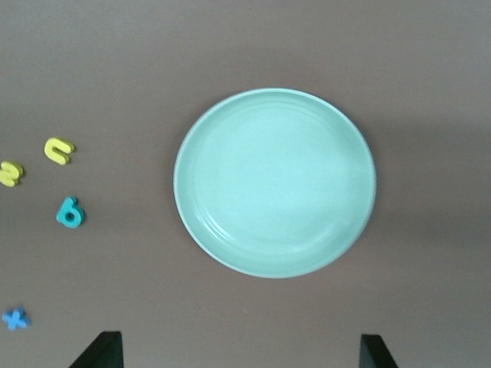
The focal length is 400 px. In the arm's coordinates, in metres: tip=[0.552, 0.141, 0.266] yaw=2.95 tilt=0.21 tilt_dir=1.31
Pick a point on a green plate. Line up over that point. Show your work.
Green plate: at (275, 182)
Going straight down, the gripper lands at: (262, 170)
Gap right in the picture ~ 0.015 m
Gap up in the picture ~ -0.012 m
Picture right, in the arm's axes = (cos(yaw), sin(yaw)) = (cos(2.95), sin(2.95)) = (-0.982, 0.190)
Picture up, in the arm's axes = (-sin(yaw), cos(yaw)) = (-0.190, -0.982)
Move = gap right * picture right + gap up * picture up = 0.015 * (-0.982, 0.190) + (-0.012) * (-0.190, -0.982) = (-0.012, 0.015) m
New position = tip + move = (0.552, 0.141) + (-0.012, 0.015) = (0.540, 0.156) m
Distance to move = sqrt((-0.012)**2 + 0.015**2) = 0.019 m
Lined up before the move (within 0.02 m)? 0.019 < 0.02, so yes
